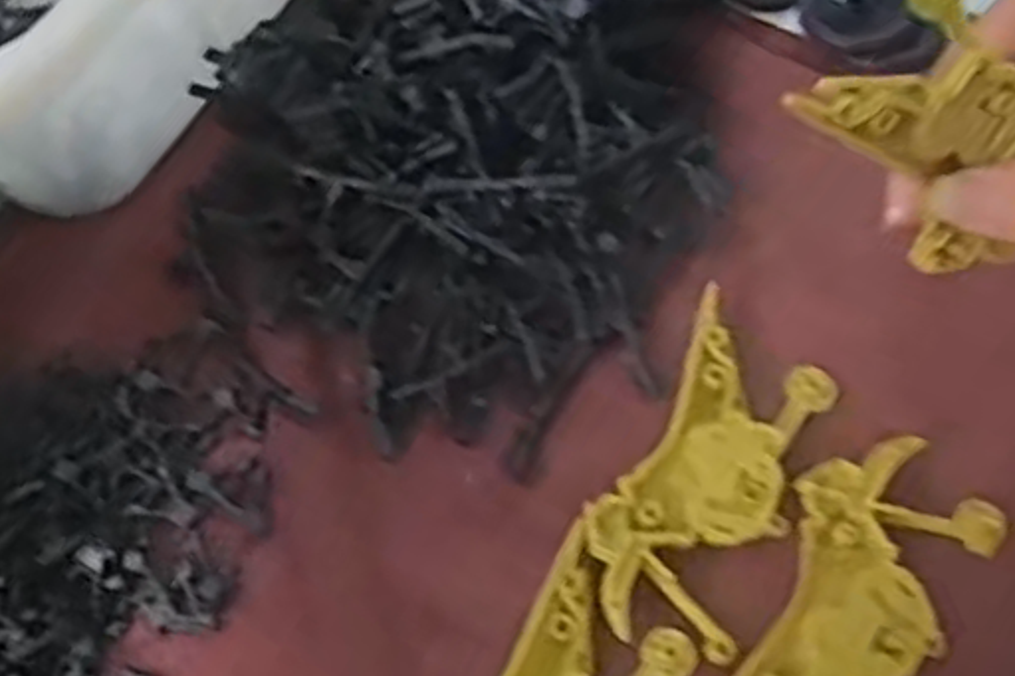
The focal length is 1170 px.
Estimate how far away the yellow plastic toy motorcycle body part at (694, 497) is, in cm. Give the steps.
Opposite edges: (730, 334), (612, 631)
True size ~ 9.3 cm
Size in the image = sqrt((730 - 612)**2 + (631 - 334)**2) = 320 px
Depth = focal length * true size / size in the image = 1170 * 9.3 / 320 = 34.0 cm
